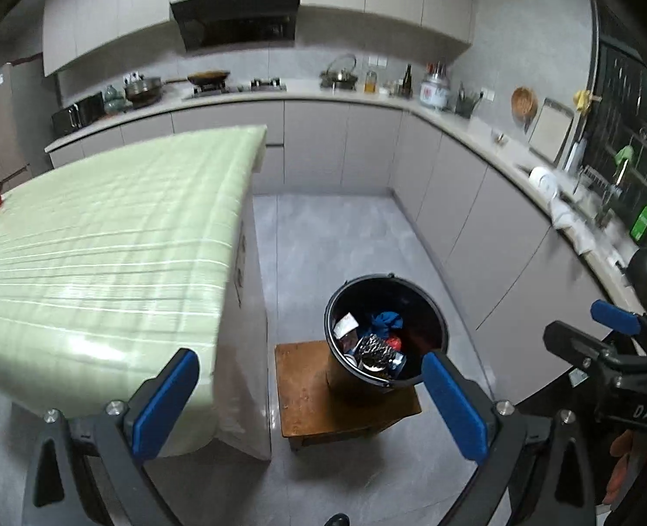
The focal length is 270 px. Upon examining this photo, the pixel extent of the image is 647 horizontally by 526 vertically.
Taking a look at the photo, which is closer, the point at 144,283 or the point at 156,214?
the point at 144,283

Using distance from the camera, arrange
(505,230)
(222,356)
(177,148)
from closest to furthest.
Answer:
(222,356)
(177,148)
(505,230)

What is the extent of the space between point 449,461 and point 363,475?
37.4cm

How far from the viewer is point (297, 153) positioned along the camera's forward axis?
1742 mm

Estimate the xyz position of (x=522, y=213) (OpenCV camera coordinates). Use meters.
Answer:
(0.774, -0.201, 0.809)

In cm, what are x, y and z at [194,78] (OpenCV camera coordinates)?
(-86.9, -130.4, 135.9)

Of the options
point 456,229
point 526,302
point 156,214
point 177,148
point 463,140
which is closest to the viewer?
point 156,214

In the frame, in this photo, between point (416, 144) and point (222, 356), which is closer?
point (222, 356)

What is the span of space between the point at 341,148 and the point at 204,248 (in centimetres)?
170.0

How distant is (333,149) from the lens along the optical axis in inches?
68.93

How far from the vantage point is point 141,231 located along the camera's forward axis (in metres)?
0.284

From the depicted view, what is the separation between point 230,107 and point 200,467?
74.65 inches

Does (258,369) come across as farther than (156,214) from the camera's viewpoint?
Yes

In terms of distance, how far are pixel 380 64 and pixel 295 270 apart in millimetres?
1842

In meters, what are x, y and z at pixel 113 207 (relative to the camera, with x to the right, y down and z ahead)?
(-0.337, -0.095, 0.326)

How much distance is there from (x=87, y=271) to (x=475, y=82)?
2354mm

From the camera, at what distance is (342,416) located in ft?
1.770

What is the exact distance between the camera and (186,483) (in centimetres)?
61.9

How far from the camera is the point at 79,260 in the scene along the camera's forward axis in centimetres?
23.8

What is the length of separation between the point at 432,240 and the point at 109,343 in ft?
5.329

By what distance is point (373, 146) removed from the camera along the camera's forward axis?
176.2 cm

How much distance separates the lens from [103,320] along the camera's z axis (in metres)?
0.185

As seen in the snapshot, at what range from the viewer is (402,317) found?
0.566 metres
